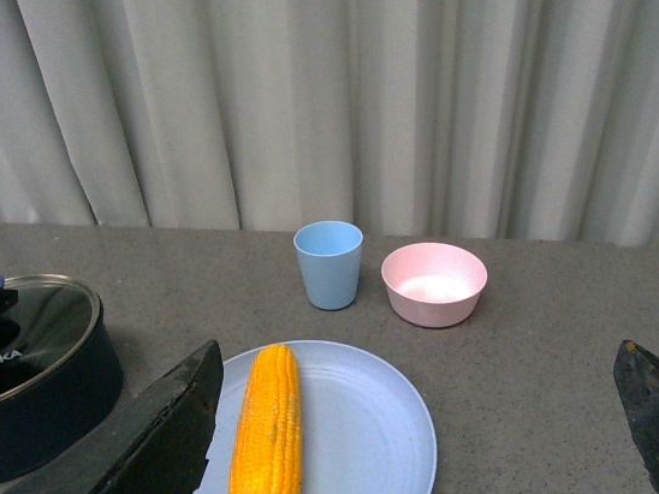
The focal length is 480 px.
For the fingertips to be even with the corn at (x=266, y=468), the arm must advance 134 mm.
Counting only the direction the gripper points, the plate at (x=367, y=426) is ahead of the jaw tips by 204 mm.
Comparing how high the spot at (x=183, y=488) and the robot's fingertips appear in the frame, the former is lower.
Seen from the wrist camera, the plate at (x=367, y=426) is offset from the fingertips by 11 mm left.
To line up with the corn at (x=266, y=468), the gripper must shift left.
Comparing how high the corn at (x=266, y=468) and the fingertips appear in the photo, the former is lower.
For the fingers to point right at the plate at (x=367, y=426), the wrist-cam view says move down.
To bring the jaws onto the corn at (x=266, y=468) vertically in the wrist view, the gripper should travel 232 mm down.
